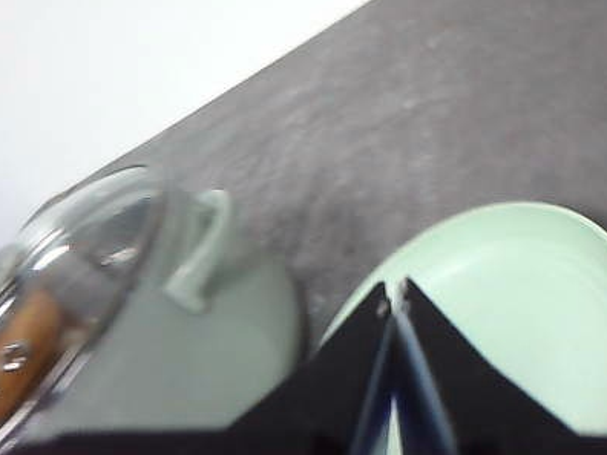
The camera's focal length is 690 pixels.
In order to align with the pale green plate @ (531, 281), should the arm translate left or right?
My answer: right.

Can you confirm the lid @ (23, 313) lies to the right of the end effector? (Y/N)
N

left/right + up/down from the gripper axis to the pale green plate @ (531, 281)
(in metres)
The gripper should go 0.071 metres to the right and 0.114 metres down.

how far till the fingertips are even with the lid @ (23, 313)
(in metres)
Something like 0.191 metres.

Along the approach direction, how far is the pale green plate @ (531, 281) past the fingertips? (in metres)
I'd say 0.198 metres.

